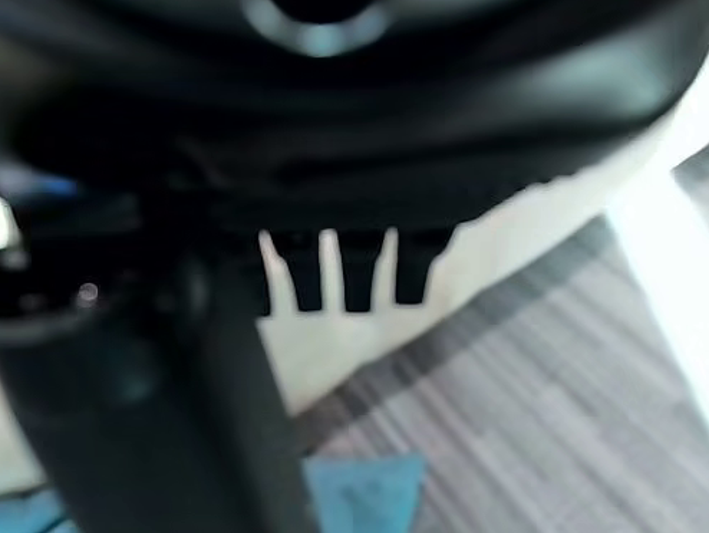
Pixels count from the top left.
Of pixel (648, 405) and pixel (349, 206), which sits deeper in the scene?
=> pixel (648, 405)
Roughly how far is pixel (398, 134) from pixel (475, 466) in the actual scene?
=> 54.6 cm
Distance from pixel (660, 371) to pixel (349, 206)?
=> 63.5 cm
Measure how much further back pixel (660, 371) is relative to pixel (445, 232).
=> 44.6 cm
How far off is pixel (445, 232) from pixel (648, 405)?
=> 57.7 cm
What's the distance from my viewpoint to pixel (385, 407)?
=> 56.6 cm
